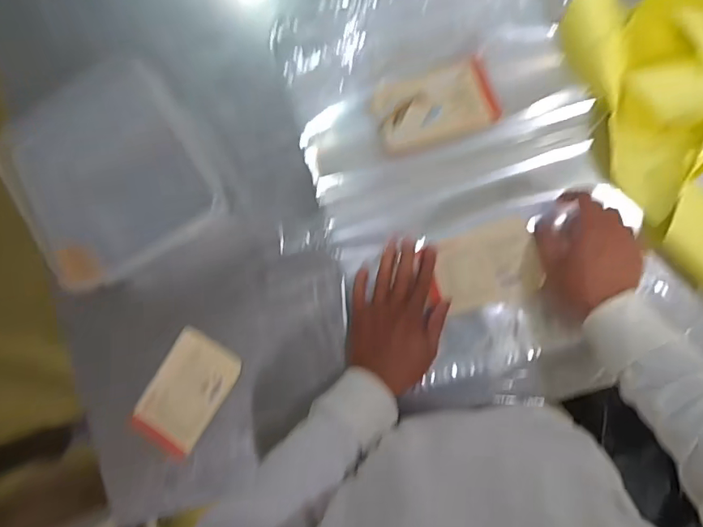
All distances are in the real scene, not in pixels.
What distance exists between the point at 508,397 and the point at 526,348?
6.0cm

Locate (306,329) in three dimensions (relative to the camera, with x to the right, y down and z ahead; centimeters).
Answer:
(-5.3, 7.9, 59.6)

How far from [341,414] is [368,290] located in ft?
0.48

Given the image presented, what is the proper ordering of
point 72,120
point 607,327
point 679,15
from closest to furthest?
point 607,327
point 679,15
point 72,120

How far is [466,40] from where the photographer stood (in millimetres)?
583

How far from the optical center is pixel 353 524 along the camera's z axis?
343 mm

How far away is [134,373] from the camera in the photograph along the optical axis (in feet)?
2.00

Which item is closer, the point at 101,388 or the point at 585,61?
the point at 585,61

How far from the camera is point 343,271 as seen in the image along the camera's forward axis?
1.921ft

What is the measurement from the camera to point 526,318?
0.55 m

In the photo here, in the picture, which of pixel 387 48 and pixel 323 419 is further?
pixel 387 48

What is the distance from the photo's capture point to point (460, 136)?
535 mm

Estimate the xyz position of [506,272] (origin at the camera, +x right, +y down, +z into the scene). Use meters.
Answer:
(0.174, 0.011, 0.554)

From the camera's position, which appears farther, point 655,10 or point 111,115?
point 111,115

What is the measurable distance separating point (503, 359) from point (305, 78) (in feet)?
1.32

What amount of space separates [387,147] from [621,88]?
26.0cm

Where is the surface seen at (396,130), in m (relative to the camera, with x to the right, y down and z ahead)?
(0.051, -0.149, 0.553)

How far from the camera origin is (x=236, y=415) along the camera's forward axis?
592 millimetres

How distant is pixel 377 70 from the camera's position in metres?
0.59

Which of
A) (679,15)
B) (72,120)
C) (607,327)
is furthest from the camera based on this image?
(72,120)

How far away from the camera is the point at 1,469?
1.06 m

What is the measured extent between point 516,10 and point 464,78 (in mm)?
104

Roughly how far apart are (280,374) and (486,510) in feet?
1.07
